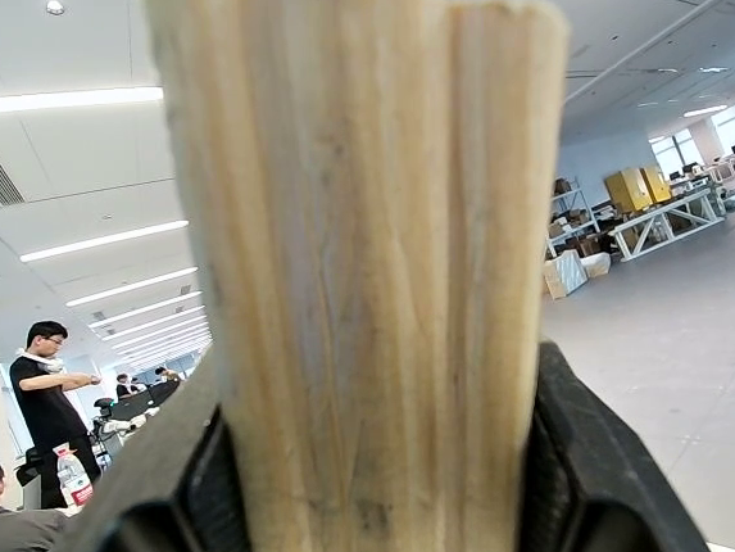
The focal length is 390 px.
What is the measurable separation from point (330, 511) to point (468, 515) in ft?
0.074

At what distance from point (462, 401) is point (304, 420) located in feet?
0.080

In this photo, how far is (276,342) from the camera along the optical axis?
0.058 meters

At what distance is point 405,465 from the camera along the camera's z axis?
6.0 cm

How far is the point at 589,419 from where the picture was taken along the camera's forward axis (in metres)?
0.056

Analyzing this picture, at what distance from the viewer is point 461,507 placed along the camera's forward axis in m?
0.061

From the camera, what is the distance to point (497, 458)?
2.32 inches

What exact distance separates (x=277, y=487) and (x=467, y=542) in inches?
1.30

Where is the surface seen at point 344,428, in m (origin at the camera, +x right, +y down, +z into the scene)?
(-0.004, 0.024, 0.059)

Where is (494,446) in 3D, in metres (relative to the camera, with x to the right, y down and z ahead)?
(0.020, 0.026, 0.059)

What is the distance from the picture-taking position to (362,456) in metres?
0.060

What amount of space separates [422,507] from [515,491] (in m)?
0.015

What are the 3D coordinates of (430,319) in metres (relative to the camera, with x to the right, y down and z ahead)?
(0.009, 0.006, 0.057)

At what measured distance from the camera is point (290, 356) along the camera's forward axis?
2.28 inches

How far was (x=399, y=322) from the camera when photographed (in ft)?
0.188

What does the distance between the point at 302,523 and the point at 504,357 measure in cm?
4.3

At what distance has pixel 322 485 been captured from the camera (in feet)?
0.200
